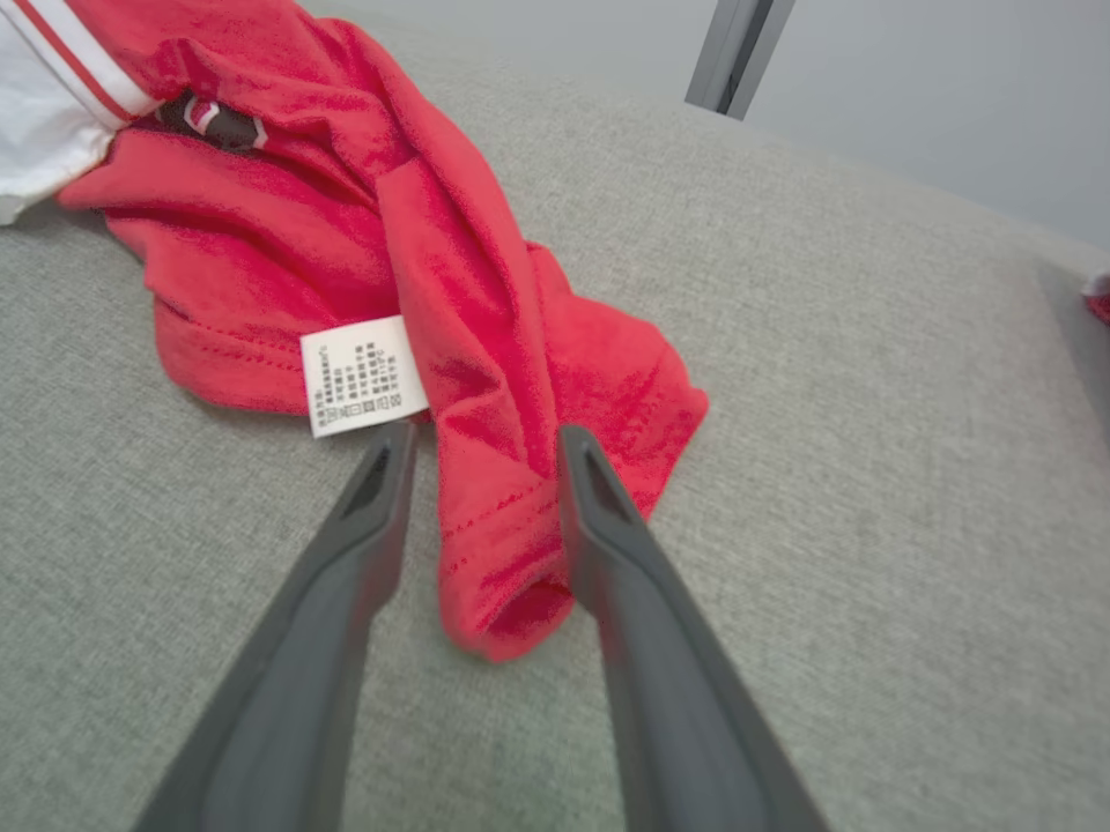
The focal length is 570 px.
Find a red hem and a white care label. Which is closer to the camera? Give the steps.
Red hem: pixel (494, 555), depth ~ 11.0 cm
White care label: pixel (361, 376), depth ~ 13.7 cm
Depths: 11.0 < 13.7
Closer to the camera: red hem
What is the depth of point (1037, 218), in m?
0.501
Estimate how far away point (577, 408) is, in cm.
14.0
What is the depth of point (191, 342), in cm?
13.7
